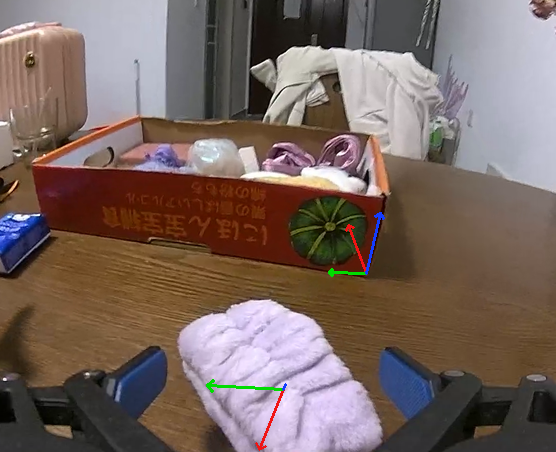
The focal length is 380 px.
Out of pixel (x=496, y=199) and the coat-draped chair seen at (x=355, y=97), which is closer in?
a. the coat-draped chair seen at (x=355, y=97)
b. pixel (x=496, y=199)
b
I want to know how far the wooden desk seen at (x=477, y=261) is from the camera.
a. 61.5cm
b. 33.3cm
b
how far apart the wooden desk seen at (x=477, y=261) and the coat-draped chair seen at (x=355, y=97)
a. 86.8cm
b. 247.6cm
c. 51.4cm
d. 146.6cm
a
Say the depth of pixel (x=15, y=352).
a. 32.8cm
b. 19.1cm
b
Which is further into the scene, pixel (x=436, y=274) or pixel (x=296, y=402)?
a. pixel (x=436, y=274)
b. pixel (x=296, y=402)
a
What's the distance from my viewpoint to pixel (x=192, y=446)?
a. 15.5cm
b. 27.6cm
a
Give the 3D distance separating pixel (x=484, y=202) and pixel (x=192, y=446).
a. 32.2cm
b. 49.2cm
b
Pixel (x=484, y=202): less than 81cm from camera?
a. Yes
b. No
a
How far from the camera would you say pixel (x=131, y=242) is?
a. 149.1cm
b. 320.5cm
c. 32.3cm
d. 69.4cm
c
